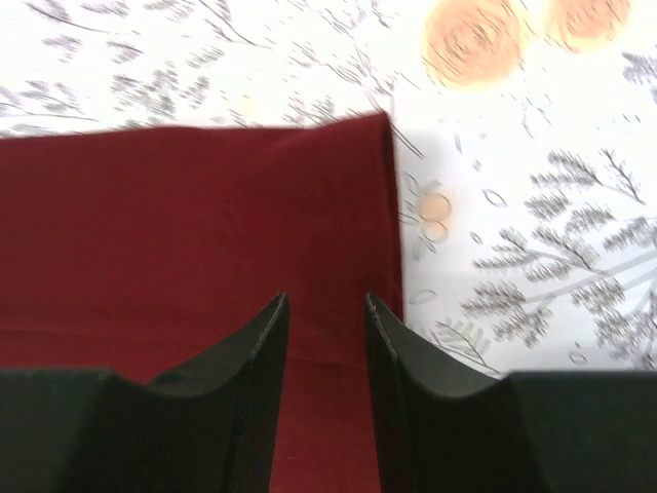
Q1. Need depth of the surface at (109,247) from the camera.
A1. 19.9 cm

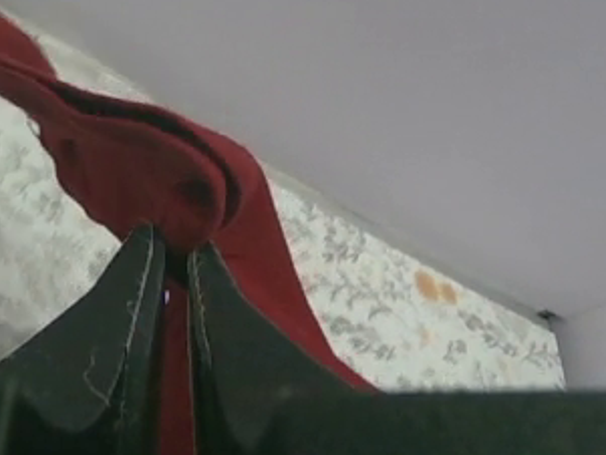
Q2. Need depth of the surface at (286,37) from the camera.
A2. 74.6 cm

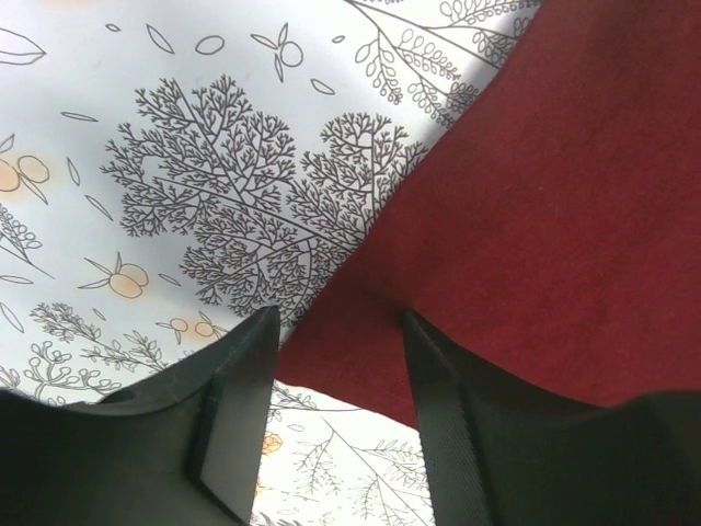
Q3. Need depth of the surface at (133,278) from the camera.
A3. 14.3 cm

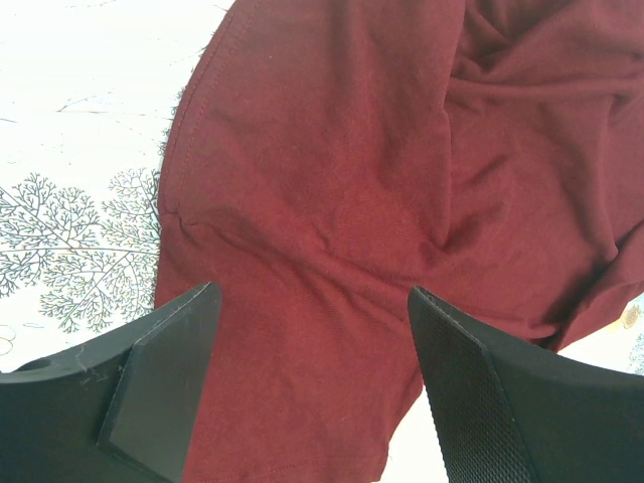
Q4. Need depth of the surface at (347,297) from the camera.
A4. 24.8 cm

